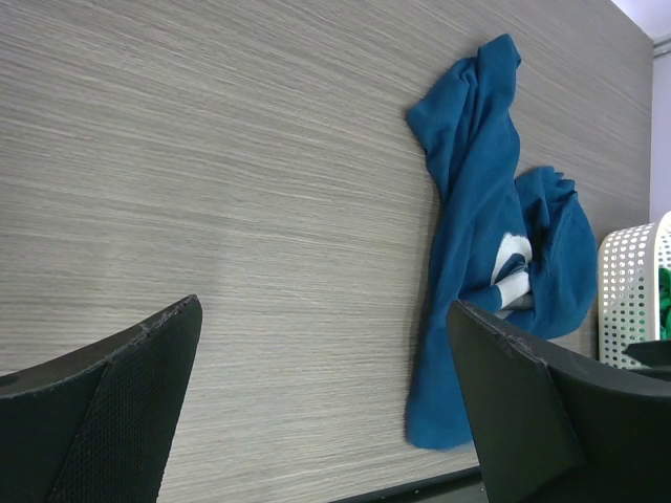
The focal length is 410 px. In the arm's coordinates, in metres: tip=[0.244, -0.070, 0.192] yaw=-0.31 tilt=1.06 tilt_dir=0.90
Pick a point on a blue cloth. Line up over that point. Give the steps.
Blue cloth: pixel (506, 225)
Going straight down, the gripper lands at: (197, 295)
Error right in the picture ≈ 0.332 m
Error up in the picture ≈ 0.073 m
Picture right, in the arm's axes = (cos(yaw), sin(yaw)) = (cos(-0.31), sin(-0.31)) = (0.952, -0.305)
Picture up, in the arm's axes = (-sin(yaw), cos(yaw)) = (0.305, 0.952)
Move = error right × picture right + error up × picture up = 0.332 × (0.952, -0.305) + 0.073 × (0.305, 0.952) = (0.338, -0.032) m
New position = tip + move = (0.244, -0.070) + (0.338, -0.032) = (0.582, -0.102) m
Distance to move = √(0.338² + (-0.032)²) = 0.340 m
Lined up before the move (within 0.02 m)? 0.340 ≥ 0.02, so no
